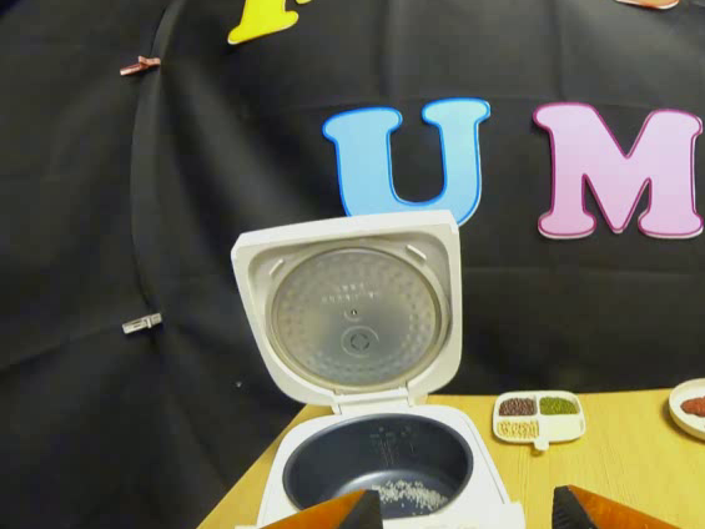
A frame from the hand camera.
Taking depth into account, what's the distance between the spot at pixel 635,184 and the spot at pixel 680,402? 48.2 centimetres
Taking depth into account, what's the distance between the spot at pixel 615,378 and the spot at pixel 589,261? 30.1 centimetres
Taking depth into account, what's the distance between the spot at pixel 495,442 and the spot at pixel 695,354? 51.8 centimetres
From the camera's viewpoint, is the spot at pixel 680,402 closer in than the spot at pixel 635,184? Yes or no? Yes
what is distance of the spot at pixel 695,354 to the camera 59.3 centimetres
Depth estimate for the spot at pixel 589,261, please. 66.1 centimetres
